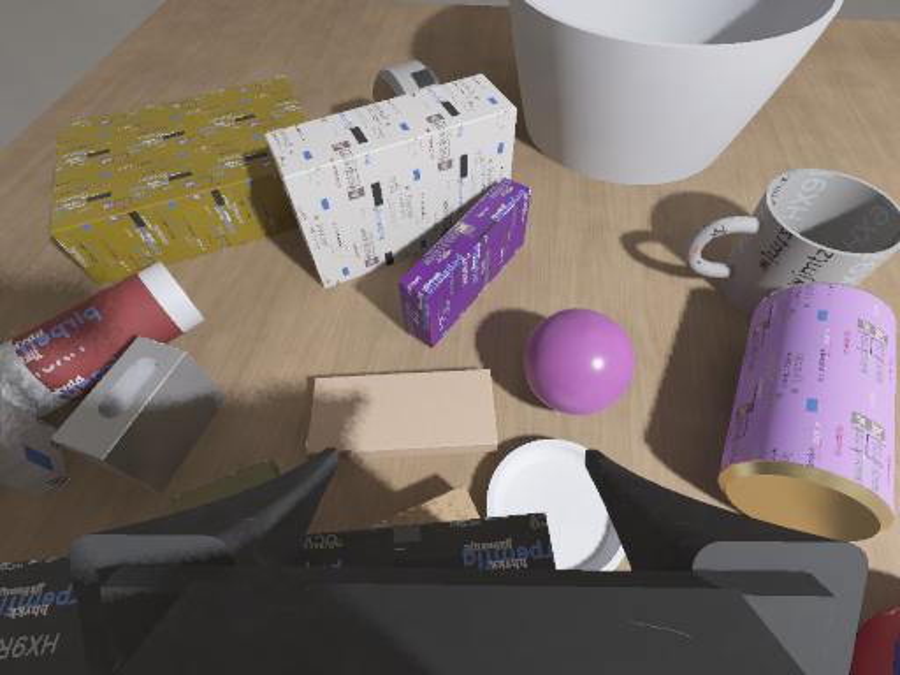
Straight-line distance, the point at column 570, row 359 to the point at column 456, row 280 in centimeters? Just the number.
9

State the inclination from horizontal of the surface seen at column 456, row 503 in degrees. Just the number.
0

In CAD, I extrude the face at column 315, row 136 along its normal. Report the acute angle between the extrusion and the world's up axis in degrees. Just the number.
0

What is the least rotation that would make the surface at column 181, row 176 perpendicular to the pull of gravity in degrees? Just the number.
0

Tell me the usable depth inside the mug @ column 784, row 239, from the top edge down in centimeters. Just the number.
6

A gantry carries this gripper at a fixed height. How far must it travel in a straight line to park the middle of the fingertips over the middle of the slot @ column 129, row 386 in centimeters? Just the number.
18

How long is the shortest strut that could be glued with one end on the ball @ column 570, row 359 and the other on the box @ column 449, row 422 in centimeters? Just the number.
2

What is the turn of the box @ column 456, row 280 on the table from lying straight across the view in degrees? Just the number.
54

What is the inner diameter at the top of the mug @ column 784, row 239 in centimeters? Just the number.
7

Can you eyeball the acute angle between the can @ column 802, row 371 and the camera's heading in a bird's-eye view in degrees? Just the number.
30

